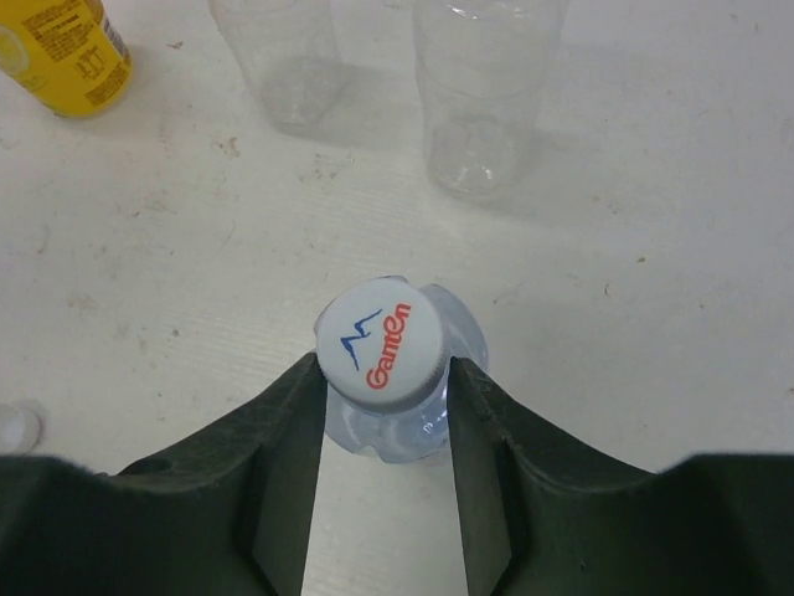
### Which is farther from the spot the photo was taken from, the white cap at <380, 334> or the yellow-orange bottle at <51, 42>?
The yellow-orange bottle.

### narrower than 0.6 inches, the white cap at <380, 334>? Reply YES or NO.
NO.

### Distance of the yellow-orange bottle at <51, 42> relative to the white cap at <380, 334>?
12.4 inches.

